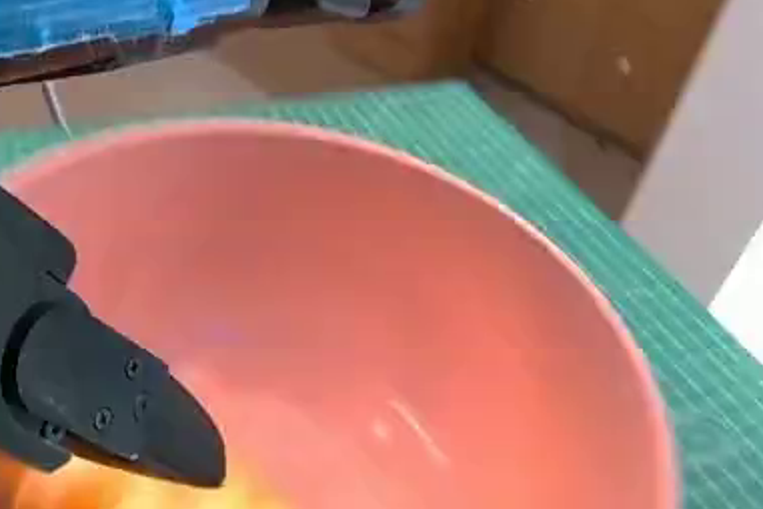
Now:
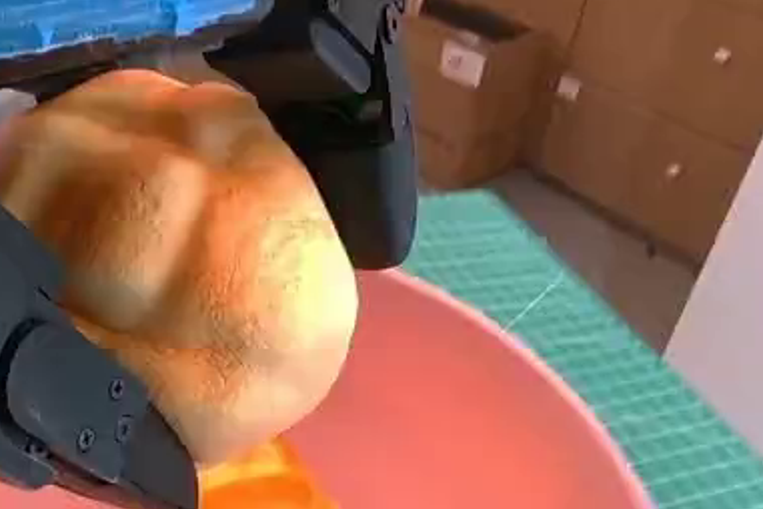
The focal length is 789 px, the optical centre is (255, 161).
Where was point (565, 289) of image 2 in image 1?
[538, 174]
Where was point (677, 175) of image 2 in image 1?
[628, 70]
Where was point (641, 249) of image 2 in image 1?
[593, 142]
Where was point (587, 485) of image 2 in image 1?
[576, 331]
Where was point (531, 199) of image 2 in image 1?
[488, 96]
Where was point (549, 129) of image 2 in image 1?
[506, 27]
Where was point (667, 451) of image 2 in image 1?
[631, 312]
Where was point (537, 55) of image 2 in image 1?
out of view
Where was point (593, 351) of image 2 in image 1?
[567, 228]
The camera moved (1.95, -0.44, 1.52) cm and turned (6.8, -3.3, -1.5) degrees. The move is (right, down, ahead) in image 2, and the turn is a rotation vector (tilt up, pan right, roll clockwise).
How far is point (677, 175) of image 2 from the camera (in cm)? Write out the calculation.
In image 1: (628, 70)
Lens distortion: small
Without the rotation = (628, 70) rotated by (-6.8, 3.3, 1.5) degrees = (684, 173)
Disparity in x = 684 − 677 = 7 px, too small to triangulate
Depth by eye ≈ 159.1 cm
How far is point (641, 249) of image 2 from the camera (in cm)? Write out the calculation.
In image 1: (593, 142)
Lens distortion: small
Without the rotation = (593, 142) rotated by (-6.8, 3.3, 1.5) degrees = (649, 246)
Disparity in x = 649 − 641 = 8 px, too small to triangulate
Depth by eye ≈ 165.7 cm
